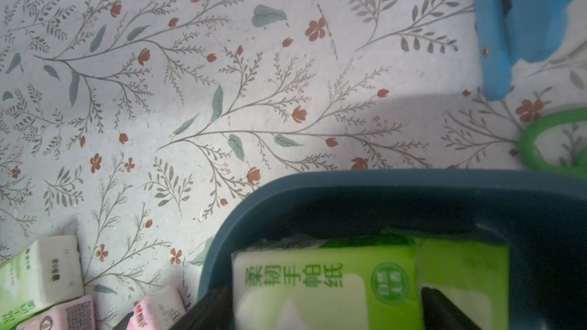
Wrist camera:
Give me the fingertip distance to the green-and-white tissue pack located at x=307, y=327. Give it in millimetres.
About 12 mm.
